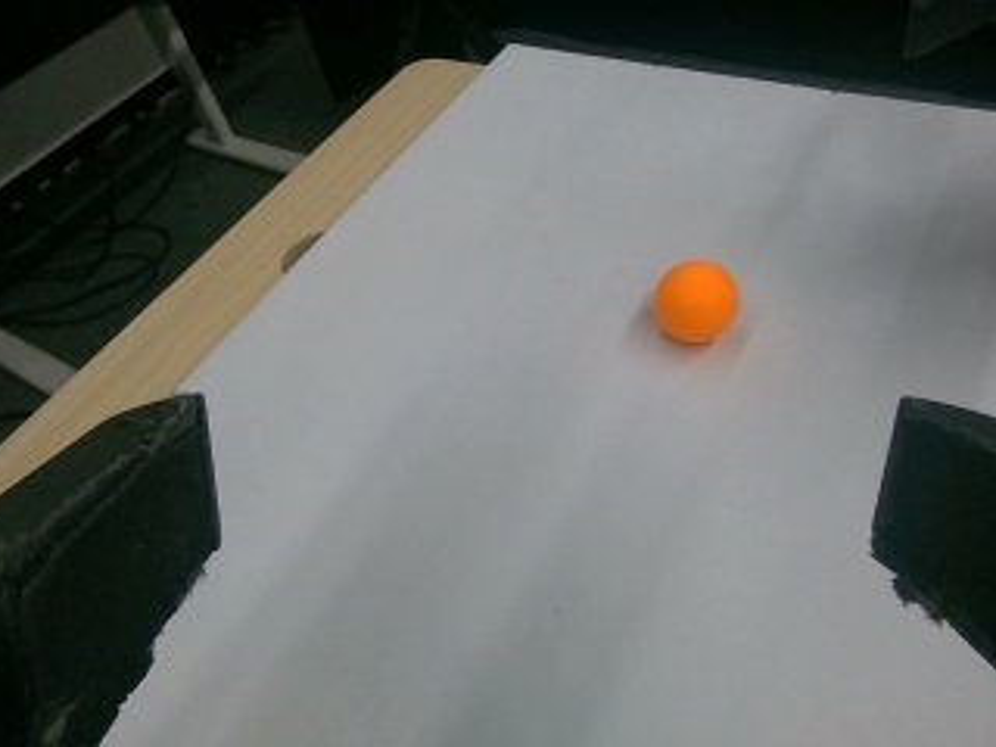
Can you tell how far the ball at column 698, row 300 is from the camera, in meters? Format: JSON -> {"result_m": 0.316}
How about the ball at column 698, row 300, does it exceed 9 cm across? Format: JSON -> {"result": false}
